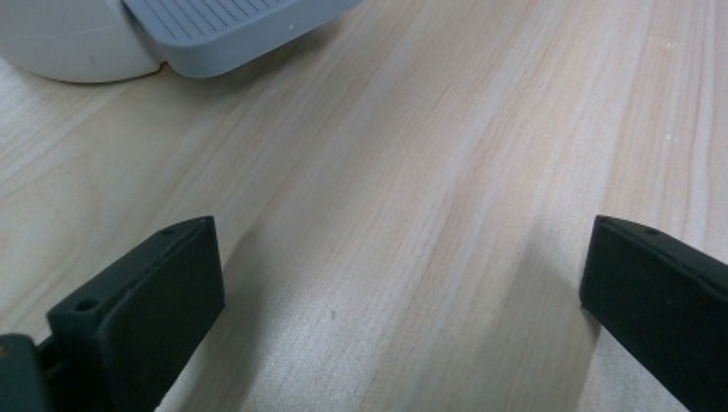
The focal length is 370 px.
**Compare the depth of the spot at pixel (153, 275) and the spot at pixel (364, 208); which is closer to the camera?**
The spot at pixel (153, 275).

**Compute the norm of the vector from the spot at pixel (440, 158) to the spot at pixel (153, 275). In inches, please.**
3.4 inches.

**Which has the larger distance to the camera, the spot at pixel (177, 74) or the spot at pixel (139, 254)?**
The spot at pixel (177, 74).

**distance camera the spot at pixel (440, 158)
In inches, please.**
4.6 inches.

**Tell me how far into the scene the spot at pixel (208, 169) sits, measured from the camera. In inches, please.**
4.6 inches.

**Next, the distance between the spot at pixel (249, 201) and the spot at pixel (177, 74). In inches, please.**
2.4 inches.

